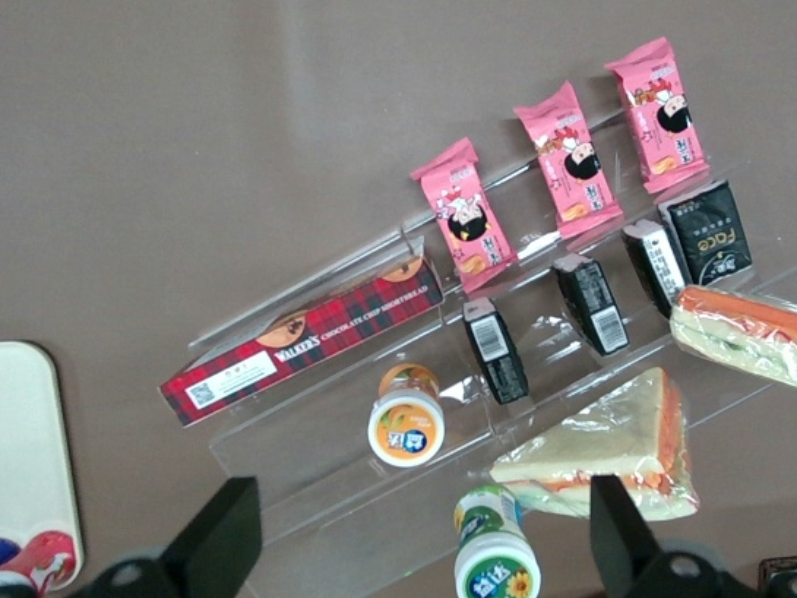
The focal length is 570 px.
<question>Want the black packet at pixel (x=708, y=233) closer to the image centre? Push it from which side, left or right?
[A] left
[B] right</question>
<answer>[B]</answer>
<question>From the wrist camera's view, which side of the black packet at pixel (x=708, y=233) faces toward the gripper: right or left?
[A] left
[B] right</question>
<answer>[A]</answer>
